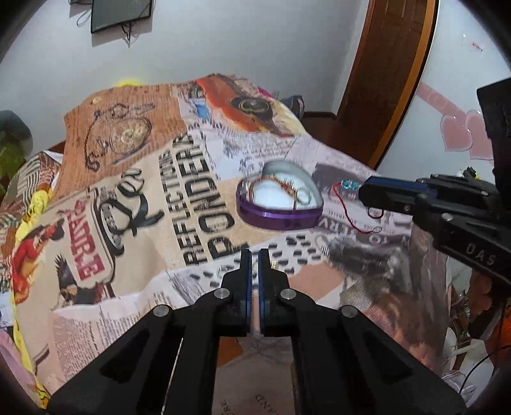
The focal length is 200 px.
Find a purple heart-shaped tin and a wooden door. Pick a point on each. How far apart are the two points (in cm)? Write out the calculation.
Purple heart-shaped tin: pixel (281, 215), depth ≈ 20.2 cm
Wooden door: pixel (390, 80), depth ≈ 117.6 cm
Offset in the image plane ≈ 163.6 cm
Depth offset = 117.6 - 20.2 = 97.4 cm
Distance = √(offset in the image plane² + depth offset²) = √(163.6² + 97.4²) = 190.4 cm
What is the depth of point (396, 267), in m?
0.155
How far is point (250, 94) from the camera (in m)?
0.642
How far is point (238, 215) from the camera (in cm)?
23.0
